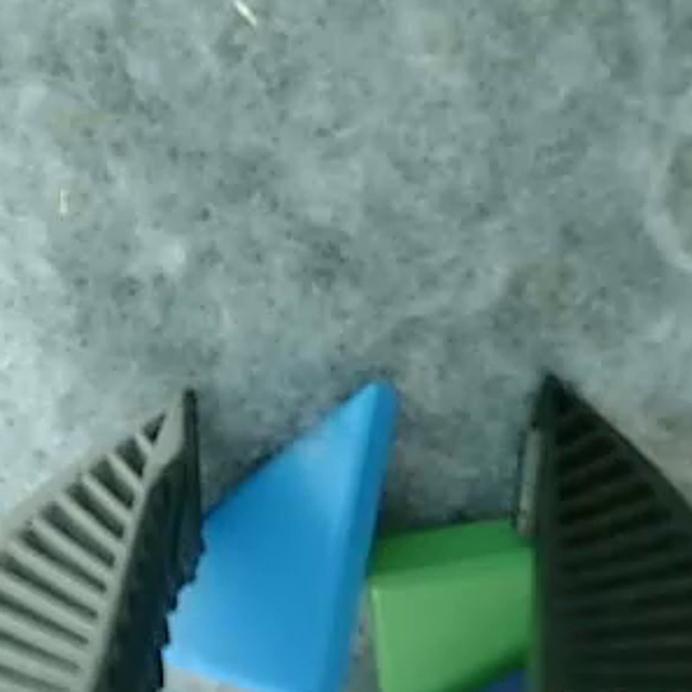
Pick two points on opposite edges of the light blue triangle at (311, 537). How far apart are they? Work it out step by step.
True span: about 1.8 cm
Opposite edges: (208, 517), (368, 548)
Span in pixels = sqrt((368 - 208)^2 + (548 - 517)^2) = 163 px
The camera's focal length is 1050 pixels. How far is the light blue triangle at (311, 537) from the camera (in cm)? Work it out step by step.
Depth = focal length * true span / span in pixels = 1050 * 1.8 / 163 = 11.6 cm
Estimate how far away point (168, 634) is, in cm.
10.7
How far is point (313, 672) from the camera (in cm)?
11.5
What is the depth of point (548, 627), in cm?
8.8
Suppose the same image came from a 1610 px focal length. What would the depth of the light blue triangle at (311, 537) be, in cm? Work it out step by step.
Depth = focal length * true span / span in pixels = 1610 * 1.8 / 163 = 17.8 cm
